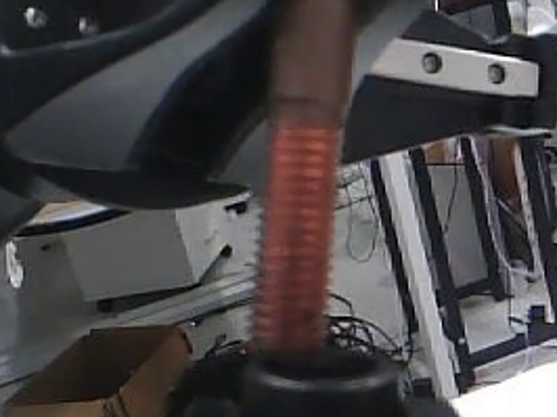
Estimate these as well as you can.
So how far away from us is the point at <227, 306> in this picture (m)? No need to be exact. approximately 3.1 metres
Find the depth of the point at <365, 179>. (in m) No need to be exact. approximately 3.5 metres
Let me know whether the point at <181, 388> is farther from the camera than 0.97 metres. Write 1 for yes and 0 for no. 1
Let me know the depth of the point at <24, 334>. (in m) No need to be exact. approximately 3.2 metres
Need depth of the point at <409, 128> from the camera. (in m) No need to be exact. approximately 0.2 metres
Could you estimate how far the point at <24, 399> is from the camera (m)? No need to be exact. approximately 2.2 metres
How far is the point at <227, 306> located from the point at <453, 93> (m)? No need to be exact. approximately 3.0 metres
